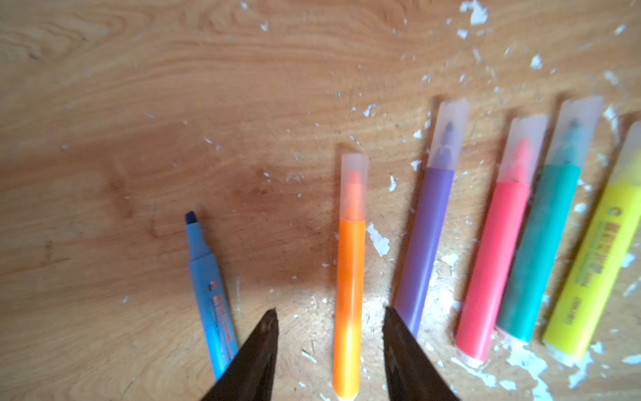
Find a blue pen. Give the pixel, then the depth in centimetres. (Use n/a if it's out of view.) [208, 295], 13.0 cm
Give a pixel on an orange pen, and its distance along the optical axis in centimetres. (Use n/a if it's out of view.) [349, 295], 12.8 cm
